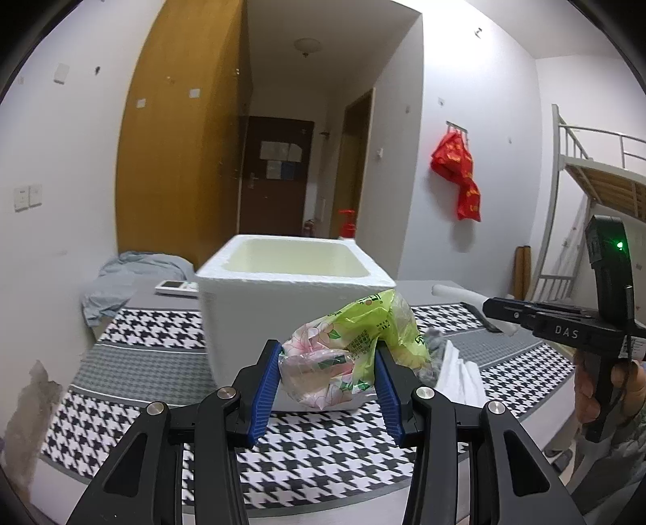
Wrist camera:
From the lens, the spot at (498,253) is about 1.79 m away.
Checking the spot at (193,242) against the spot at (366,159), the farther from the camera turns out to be the spot at (366,159).
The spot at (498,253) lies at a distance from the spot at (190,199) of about 2.37 m.
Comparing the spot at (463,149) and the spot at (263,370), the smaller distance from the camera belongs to the spot at (263,370).
